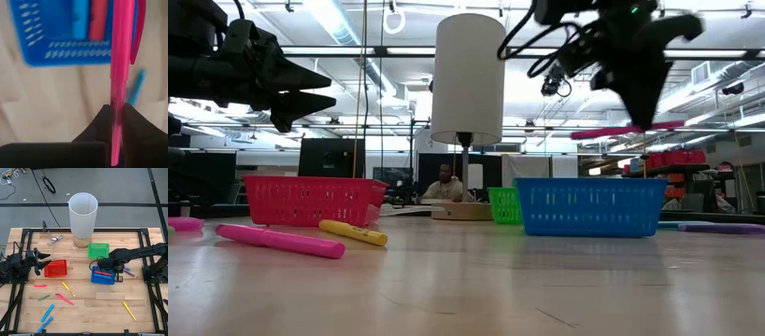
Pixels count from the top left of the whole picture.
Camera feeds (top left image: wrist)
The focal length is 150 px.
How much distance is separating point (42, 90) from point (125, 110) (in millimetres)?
179

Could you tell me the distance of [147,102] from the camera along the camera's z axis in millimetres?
268

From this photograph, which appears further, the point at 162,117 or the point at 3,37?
the point at 162,117

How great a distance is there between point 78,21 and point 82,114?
15.9 centimetres

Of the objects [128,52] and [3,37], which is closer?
[128,52]

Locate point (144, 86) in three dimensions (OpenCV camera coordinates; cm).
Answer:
(10.3, 0.4, 24.9)

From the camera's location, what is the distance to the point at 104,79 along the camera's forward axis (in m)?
0.238

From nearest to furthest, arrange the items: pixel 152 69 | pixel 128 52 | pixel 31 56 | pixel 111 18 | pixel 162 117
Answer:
pixel 128 52, pixel 31 56, pixel 111 18, pixel 152 69, pixel 162 117

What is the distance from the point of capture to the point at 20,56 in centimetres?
21.7

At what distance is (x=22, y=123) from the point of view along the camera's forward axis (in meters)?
0.279

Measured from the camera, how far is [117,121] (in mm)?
92

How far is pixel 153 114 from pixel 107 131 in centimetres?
25.3

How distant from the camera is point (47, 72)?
9.03 inches

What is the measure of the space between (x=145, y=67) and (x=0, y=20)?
0.684 ft

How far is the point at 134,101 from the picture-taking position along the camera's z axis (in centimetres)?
25.5

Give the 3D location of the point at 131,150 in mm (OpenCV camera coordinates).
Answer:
(22, 31, 67)

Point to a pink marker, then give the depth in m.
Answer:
[121, 51], 0.082 m

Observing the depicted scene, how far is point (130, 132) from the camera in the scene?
69 millimetres
